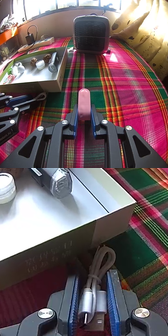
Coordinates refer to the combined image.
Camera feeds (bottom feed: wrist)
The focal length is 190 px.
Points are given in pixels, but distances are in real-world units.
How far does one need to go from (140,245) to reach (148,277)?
2.9cm

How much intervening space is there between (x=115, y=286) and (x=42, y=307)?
2.05 inches

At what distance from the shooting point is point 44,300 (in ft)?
0.413

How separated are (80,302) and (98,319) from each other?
0.015 metres

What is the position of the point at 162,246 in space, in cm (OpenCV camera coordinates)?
(6.7, -0.3, 15.5)

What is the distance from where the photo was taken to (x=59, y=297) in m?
0.097

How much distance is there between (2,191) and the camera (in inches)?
6.21

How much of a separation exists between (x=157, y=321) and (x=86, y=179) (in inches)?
5.89

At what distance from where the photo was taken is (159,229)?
6.52 inches

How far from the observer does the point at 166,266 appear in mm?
145

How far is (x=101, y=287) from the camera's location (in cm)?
12.3

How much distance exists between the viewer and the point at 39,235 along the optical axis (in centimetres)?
15.3

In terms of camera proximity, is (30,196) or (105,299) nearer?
(105,299)

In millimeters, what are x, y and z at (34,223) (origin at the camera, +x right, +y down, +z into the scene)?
(-42, -24, 159)

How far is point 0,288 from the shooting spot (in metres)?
0.121

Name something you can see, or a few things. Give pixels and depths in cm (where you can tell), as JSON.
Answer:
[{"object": "small white jar", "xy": [1, 186], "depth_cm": 15.7}, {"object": "open cardboard box", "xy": [60, 240], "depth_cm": 11.6}, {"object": "black bike light", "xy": [45, 171], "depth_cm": 16.1}, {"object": "coiled white USB cable", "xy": [94, 290]}]

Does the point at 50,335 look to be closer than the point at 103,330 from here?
Yes

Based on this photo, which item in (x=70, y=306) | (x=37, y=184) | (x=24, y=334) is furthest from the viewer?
(x=37, y=184)
